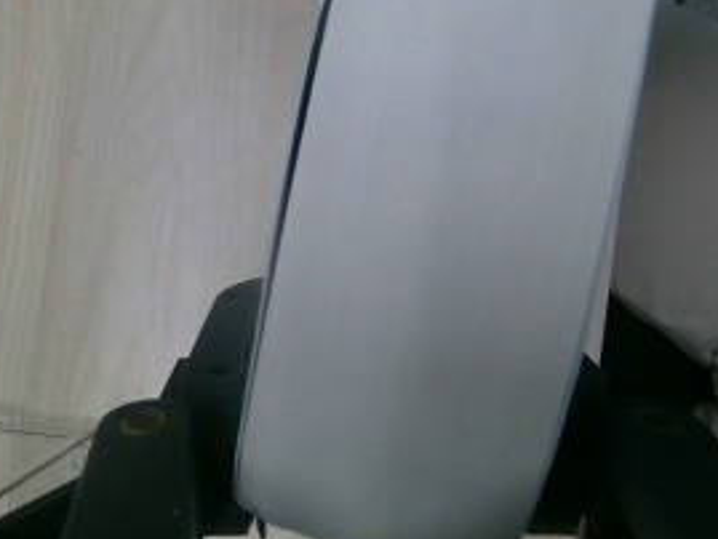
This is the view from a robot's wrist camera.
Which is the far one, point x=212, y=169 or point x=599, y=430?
point x=212, y=169

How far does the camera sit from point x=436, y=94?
about 7.1 centimeters

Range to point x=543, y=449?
about 7.3 centimeters

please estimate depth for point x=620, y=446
about 7.1 centimeters

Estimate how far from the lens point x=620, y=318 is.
about 42.9 centimeters

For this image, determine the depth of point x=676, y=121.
about 38.7 centimeters

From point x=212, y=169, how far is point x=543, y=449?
about 25.6 centimeters

